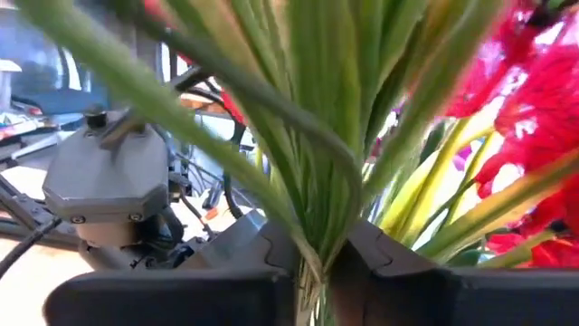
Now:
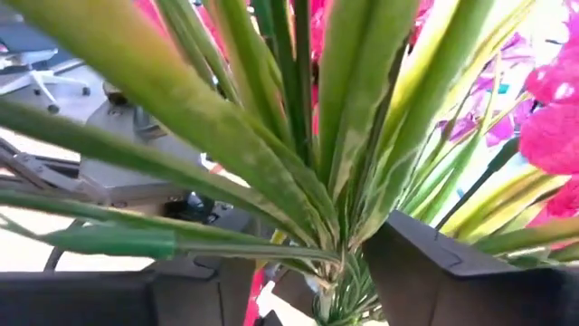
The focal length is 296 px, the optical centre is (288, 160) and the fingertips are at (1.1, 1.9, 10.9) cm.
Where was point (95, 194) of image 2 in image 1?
[55, 208]
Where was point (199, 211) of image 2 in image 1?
[168, 241]
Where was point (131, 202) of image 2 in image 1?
[90, 217]
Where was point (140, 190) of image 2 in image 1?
[101, 204]
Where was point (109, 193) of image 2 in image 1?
[66, 205]
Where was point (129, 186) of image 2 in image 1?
[90, 200]
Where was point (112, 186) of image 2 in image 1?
[70, 197]
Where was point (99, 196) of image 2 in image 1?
[57, 209]
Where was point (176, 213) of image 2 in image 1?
[145, 242]
